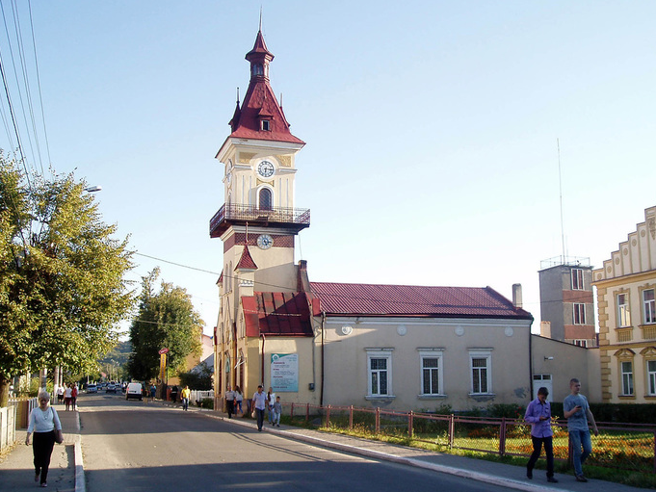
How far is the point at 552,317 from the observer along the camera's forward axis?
70080 millimetres

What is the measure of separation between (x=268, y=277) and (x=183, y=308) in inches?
1058

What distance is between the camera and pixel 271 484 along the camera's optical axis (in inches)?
479

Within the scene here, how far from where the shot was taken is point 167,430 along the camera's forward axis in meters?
24.9

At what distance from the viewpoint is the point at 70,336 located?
1899cm

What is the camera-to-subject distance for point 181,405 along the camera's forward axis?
176ft

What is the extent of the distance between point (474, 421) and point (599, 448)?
2798 mm

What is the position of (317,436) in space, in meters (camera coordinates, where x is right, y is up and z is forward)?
(-0.33, -5.93, 21.84)

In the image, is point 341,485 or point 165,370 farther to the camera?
point 165,370

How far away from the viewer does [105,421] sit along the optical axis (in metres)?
30.8

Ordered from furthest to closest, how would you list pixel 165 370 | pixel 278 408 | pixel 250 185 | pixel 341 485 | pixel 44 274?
pixel 165 370 > pixel 250 185 > pixel 278 408 > pixel 44 274 > pixel 341 485

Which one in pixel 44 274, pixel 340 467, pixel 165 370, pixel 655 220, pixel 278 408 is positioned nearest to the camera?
pixel 340 467

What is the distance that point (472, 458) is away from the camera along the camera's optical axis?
15749 millimetres

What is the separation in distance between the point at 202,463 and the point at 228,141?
29438 millimetres

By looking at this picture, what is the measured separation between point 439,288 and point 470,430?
17.5m

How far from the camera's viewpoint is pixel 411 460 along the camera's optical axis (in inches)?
606

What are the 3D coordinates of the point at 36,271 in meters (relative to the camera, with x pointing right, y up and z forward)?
(-7.87, -0.67, 19.05)

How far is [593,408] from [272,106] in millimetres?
25888

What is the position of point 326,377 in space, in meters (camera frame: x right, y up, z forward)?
(-0.10, -6.68, 35.53)

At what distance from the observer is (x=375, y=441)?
19808 millimetres

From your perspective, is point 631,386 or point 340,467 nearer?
point 340,467

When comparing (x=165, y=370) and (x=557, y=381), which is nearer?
(x=557, y=381)

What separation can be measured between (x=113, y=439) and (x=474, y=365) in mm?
21926
